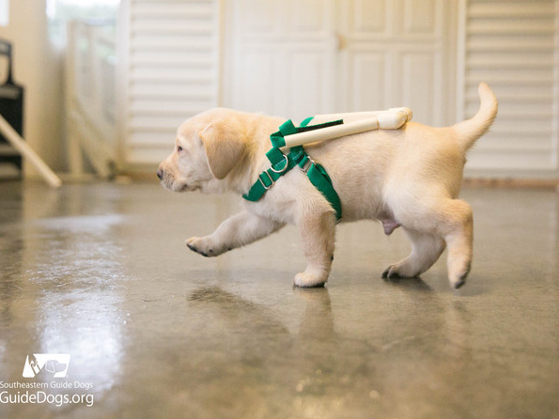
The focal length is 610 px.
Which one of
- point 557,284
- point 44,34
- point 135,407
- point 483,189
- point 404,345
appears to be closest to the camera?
point 135,407

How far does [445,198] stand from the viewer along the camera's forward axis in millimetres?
1373

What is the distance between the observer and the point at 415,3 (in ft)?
21.4

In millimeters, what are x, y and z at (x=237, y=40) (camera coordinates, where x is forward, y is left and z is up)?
(6759, 467, 1864)

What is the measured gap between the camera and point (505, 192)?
5.69 meters

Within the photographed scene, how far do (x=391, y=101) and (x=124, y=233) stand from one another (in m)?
4.71

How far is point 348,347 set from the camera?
96 cm

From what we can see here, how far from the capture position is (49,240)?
2182mm

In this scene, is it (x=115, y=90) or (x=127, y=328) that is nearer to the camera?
(x=127, y=328)

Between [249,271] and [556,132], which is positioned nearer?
[249,271]

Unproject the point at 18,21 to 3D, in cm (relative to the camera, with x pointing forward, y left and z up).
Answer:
(666, 285, 206)

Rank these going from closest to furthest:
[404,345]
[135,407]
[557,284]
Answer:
[135,407] → [404,345] → [557,284]

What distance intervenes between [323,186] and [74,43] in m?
6.86

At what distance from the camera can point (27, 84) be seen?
22.7ft

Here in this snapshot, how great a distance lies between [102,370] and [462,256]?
0.81m

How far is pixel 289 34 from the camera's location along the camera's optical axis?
664 centimetres

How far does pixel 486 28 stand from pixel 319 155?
5.77 m

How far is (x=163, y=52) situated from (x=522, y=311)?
624 cm

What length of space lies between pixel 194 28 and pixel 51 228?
15.5ft

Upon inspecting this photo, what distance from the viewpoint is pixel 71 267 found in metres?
1.66

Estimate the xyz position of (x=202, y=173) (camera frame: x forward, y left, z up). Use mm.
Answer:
(1534, 193, 91)

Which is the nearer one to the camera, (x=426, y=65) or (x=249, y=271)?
(x=249, y=271)

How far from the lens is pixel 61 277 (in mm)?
1512
